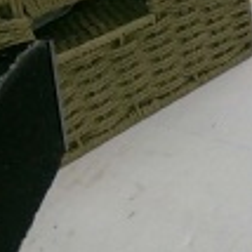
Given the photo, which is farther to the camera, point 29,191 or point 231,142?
point 231,142

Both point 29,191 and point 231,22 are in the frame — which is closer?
point 29,191

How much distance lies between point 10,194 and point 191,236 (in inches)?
7.82

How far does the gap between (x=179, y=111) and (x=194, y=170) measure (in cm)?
6.6

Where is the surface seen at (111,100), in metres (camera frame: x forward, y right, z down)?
(0.353, -0.008, -0.018)

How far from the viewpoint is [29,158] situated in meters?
0.098

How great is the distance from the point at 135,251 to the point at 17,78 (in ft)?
0.661

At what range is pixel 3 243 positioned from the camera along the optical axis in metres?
0.089

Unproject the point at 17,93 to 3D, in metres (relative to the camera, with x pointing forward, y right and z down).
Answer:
(0.094, -0.018, -0.006)

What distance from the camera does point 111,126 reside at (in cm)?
36.1

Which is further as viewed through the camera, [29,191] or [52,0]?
[52,0]

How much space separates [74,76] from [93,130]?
4.2 cm

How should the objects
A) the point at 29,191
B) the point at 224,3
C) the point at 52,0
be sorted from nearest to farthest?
the point at 29,191 < the point at 52,0 < the point at 224,3

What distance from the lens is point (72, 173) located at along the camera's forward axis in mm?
345

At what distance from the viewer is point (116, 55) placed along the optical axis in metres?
0.342

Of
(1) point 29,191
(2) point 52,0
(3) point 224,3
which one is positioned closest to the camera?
(1) point 29,191

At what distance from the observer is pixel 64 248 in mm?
295

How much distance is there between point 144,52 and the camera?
352 mm

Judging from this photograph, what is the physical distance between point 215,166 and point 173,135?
46 mm

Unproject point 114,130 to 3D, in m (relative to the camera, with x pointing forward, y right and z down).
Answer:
(0.363, -0.007, 0.003)

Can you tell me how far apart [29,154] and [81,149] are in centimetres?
25.6

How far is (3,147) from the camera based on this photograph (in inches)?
3.49

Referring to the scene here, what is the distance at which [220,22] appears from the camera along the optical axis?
1.236 feet
